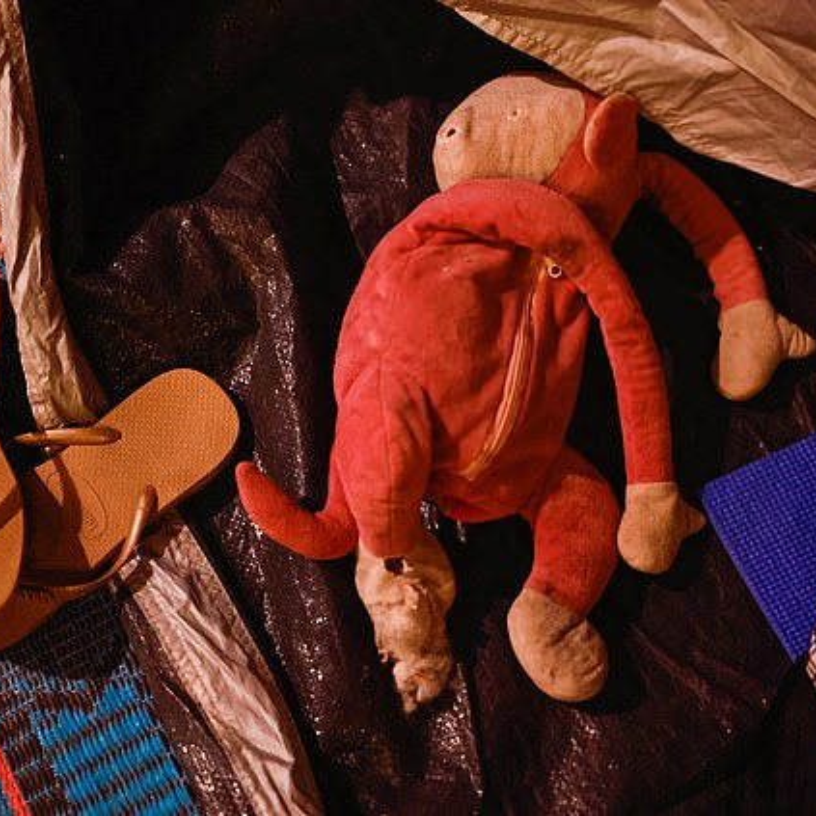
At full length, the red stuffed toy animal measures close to 36 cm.
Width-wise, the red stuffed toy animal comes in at 23 cm.
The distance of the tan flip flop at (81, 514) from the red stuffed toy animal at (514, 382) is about 28 cm.
